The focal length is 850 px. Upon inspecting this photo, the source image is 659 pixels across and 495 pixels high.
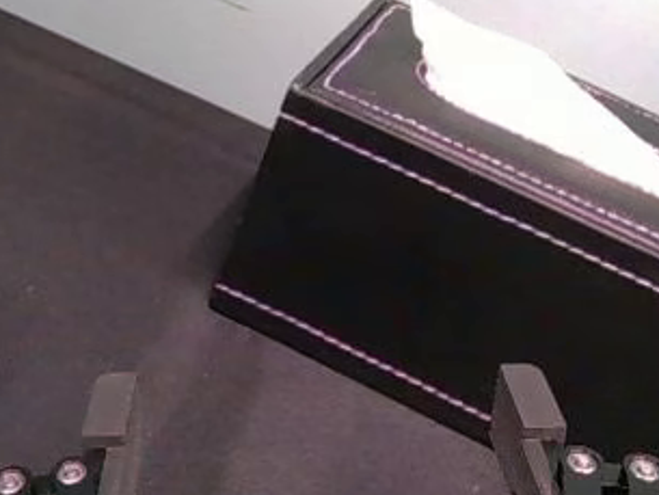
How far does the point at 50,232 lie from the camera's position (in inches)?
12.41

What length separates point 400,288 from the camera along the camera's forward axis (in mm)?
288

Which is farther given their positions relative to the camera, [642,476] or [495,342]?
[495,342]

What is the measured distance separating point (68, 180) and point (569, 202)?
0.650 ft

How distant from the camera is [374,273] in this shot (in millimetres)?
288

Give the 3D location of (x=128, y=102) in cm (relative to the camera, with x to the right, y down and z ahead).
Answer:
(-9.9, -7.1, 41.0)

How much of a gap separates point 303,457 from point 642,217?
0.131 m

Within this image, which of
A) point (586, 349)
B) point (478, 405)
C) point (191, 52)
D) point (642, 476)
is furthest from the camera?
point (191, 52)

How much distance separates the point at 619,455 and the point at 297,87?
0.163 m

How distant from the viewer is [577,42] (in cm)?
63.1

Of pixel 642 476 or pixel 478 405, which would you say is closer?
pixel 642 476

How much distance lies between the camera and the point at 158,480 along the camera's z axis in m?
0.248

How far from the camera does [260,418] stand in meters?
0.282

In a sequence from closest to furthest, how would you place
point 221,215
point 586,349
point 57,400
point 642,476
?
point 642,476
point 57,400
point 586,349
point 221,215

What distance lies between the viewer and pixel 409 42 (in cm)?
33.1

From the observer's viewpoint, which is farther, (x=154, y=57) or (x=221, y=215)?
(x=154, y=57)

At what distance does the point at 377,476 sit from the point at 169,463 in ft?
0.226

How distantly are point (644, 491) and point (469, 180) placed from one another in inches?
4.84

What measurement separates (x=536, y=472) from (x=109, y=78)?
0.324 meters

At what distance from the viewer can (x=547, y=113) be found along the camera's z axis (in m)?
0.298

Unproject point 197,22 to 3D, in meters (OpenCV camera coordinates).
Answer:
(-0.110, -0.188, 0.699)

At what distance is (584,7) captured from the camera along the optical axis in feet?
2.025

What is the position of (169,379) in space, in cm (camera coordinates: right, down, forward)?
(-5.3, 4.4, 28.0)
